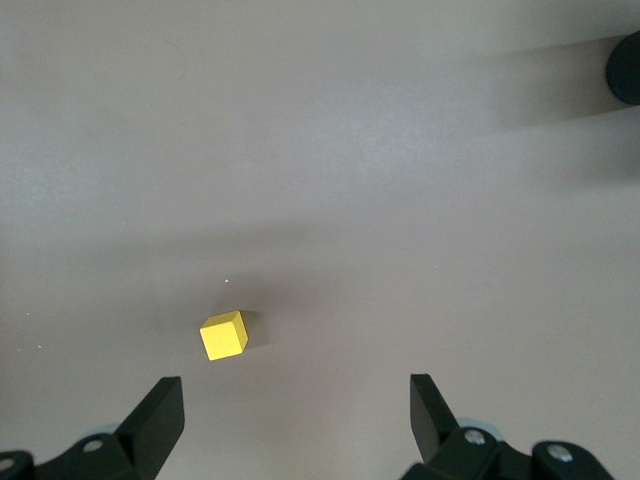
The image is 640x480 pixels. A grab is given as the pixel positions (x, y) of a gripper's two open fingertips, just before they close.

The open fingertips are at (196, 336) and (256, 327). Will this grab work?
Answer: Yes

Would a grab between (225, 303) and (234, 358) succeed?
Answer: Yes

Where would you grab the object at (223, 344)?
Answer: [[214, 305], [239, 358]]

